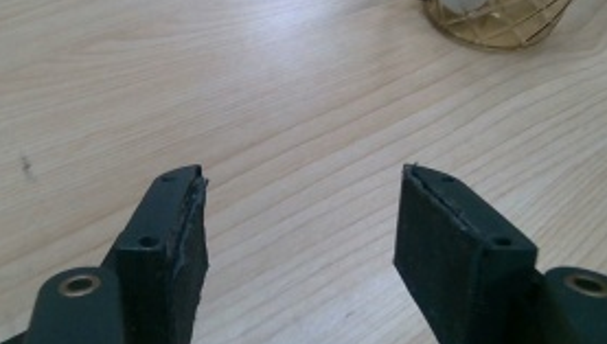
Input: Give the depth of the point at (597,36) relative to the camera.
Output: Maybe 10.9 inches.
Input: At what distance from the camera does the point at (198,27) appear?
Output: Somewhere near 10.1 inches.
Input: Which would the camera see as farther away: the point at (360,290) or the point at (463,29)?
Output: The point at (463,29) is further.
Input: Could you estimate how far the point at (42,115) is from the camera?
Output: 8.3 inches, roughly.
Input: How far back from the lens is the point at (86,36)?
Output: It's 9.6 inches away.
